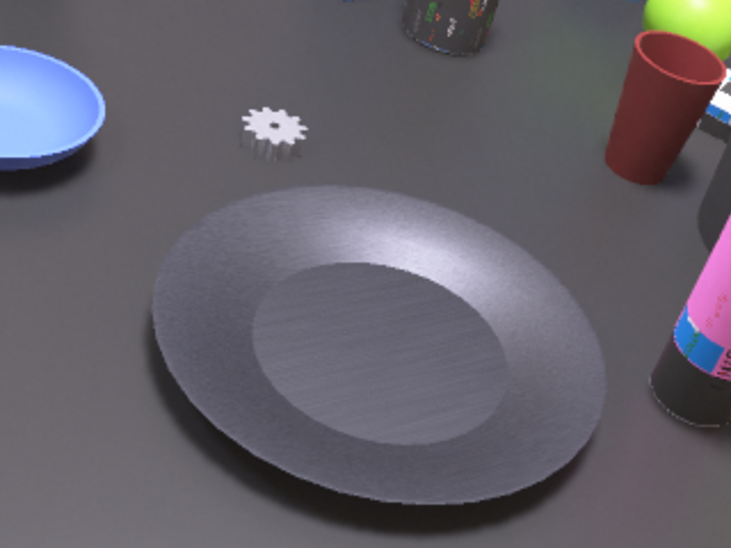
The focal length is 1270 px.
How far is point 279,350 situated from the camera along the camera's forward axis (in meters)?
0.663

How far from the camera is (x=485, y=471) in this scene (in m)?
0.614

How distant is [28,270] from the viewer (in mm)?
675

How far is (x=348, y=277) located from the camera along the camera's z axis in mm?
720

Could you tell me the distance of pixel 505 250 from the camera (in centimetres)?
74.8

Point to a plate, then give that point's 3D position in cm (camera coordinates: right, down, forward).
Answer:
[380, 343], at (0.8, 3.7, 68.3)

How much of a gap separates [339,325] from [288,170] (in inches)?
5.59

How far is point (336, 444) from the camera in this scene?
0.616 meters

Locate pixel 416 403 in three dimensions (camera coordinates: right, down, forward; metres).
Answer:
(0.026, 0.066, 0.655)

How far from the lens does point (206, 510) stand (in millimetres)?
582

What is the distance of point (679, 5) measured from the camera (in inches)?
38.50

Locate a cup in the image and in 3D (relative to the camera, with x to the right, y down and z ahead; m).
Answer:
(661, 103), at (0.195, -0.113, 0.825)

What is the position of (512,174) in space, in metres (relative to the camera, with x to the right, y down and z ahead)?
(0.098, -0.067, 0.846)
